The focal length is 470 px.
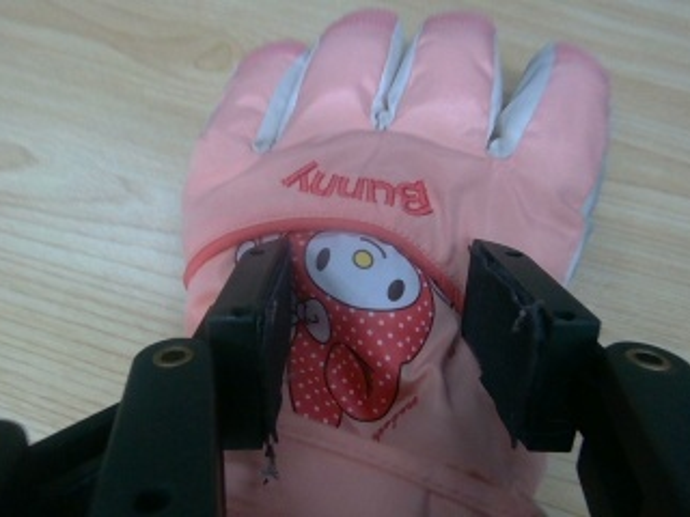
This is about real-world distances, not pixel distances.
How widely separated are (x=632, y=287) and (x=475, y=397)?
8.6cm

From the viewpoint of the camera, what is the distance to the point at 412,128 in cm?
11.1

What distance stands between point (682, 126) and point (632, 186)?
0.036 metres

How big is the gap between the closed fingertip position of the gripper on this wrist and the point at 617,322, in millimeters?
81

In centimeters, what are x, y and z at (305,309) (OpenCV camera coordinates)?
(-0.8, 1.0, 9.2)

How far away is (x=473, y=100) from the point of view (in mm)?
114

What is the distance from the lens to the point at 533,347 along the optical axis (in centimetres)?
7.1

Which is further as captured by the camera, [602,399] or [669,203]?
[669,203]

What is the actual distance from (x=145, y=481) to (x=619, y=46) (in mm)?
214

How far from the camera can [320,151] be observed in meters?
0.103

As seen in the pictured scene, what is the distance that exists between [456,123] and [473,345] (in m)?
0.052

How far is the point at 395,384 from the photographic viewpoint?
86mm

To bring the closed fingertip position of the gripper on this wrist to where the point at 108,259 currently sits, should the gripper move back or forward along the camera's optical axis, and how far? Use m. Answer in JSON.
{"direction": "forward", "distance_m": 0.022}

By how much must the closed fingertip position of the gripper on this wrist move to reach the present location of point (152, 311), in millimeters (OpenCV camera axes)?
(-60, 8, 18)

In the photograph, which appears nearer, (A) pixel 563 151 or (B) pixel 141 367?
(B) pixel 141 367

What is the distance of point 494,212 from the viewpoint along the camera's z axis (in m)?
0.101

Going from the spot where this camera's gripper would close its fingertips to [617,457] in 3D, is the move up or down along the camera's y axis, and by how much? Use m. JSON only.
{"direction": "down", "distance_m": 0.019}

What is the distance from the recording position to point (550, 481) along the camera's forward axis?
12.2 cm

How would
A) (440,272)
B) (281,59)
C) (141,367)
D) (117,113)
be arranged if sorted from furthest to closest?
(117,113) > (281,59) > (440,272) > (141,367)

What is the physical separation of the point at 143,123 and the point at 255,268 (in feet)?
0.323

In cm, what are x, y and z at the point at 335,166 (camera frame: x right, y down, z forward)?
(-0.2, -2.0, 10.0)

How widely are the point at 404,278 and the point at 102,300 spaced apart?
9.0cm

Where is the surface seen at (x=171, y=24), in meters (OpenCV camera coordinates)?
(-0.064, -0.086, 0.170)

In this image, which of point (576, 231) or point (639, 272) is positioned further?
point (639, 272)

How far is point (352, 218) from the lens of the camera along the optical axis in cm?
9.4

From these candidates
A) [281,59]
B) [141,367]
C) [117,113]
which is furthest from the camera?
[117,113]

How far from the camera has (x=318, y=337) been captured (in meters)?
0.090
